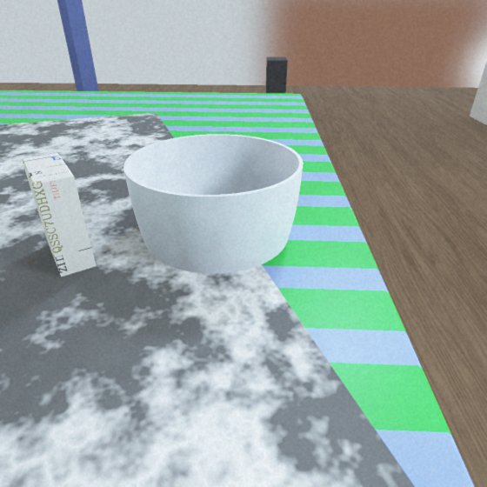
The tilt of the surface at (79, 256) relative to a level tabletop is 90 deg.
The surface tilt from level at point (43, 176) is 2 deg.
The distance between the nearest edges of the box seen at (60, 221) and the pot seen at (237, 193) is 1.1 inches.
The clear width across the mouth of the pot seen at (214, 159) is 4.2 inches.
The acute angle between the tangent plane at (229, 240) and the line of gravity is 6 deg.
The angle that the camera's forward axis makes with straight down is 58 deg.
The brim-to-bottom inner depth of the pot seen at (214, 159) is 1.9 inches.
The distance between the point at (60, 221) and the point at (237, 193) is 3.9 inches.
